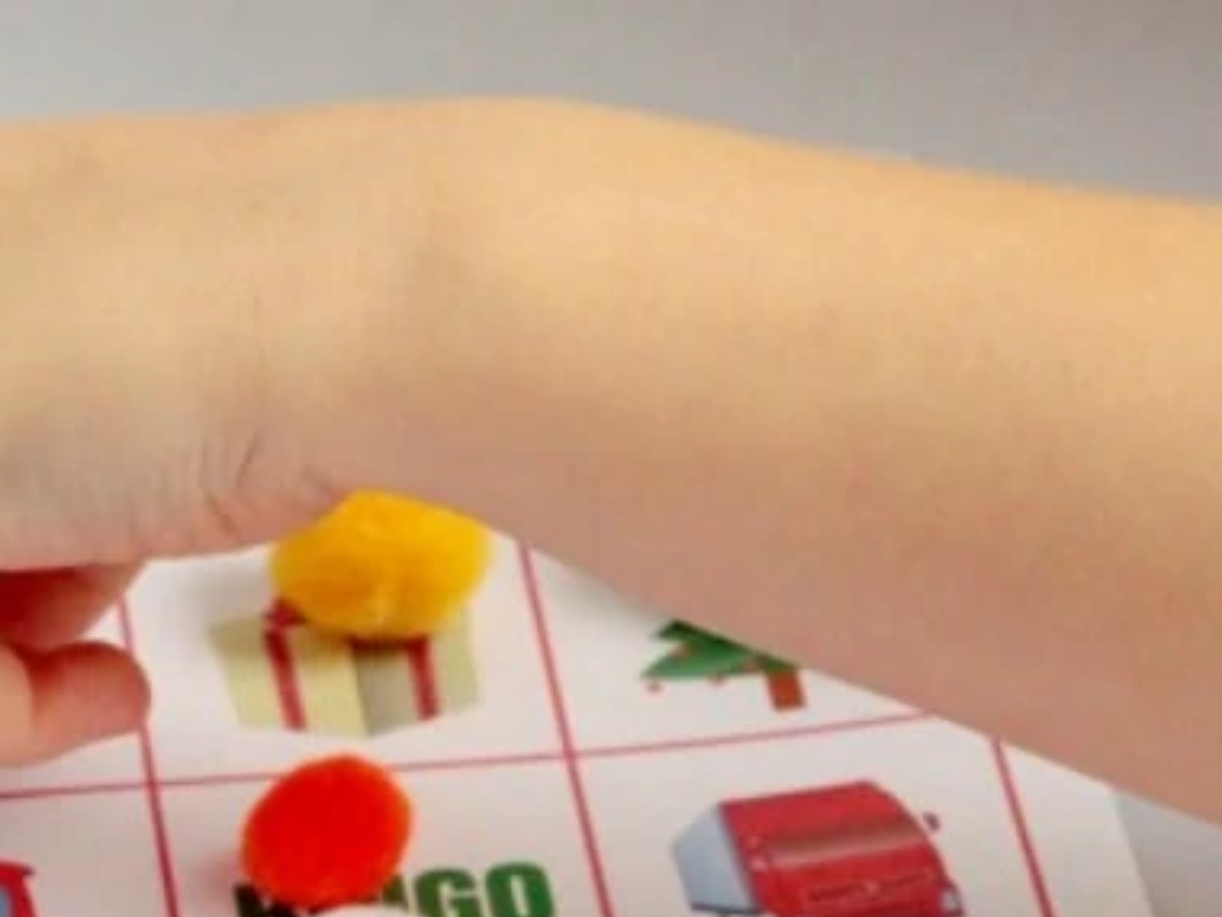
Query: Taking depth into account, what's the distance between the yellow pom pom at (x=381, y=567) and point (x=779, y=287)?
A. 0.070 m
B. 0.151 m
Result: A
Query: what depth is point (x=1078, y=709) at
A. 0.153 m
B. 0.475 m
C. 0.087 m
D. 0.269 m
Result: B
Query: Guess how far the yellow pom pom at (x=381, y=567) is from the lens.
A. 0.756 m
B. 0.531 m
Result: B
